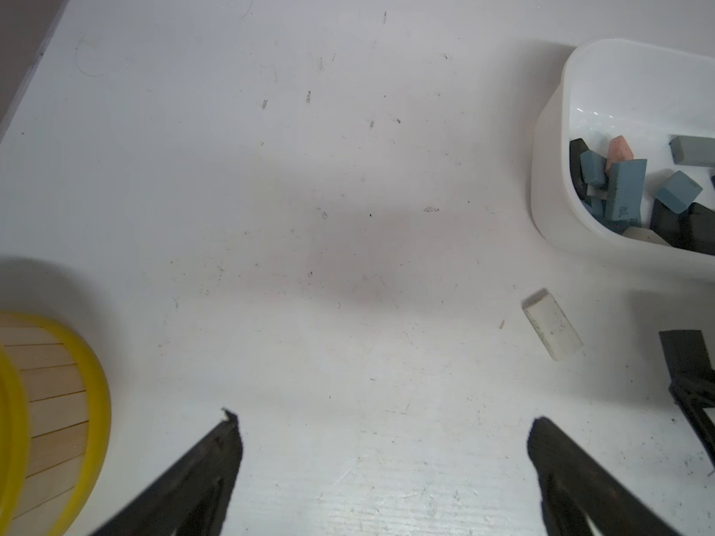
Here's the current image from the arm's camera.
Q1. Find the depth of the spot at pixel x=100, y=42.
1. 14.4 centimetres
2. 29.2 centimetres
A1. 2

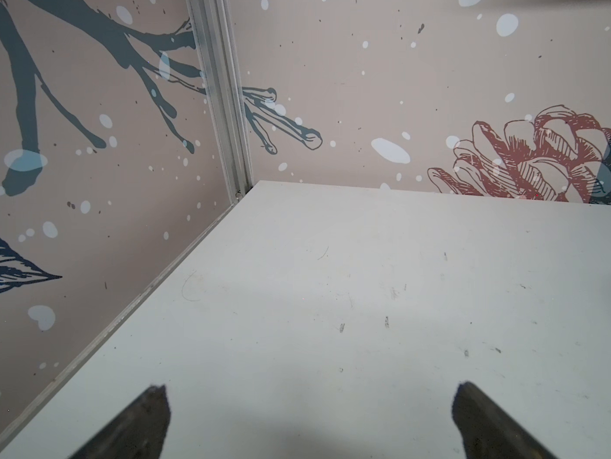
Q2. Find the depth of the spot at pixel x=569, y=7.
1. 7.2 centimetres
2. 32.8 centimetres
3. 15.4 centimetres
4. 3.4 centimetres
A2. 2

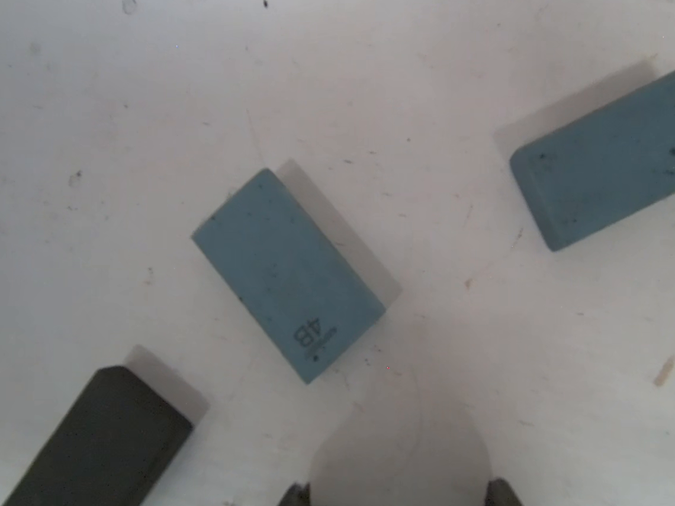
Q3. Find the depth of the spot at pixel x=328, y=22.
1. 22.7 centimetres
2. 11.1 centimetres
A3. 2

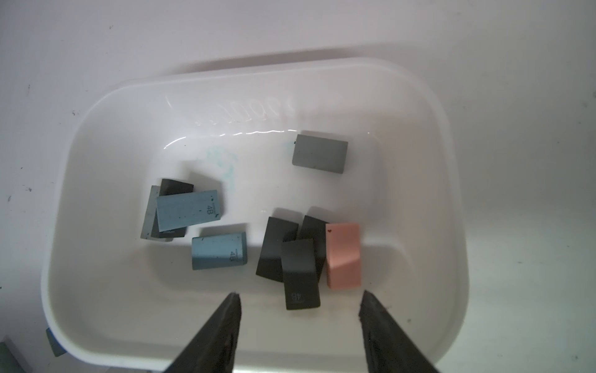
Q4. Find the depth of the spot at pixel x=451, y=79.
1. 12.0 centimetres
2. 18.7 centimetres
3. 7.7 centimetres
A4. 2

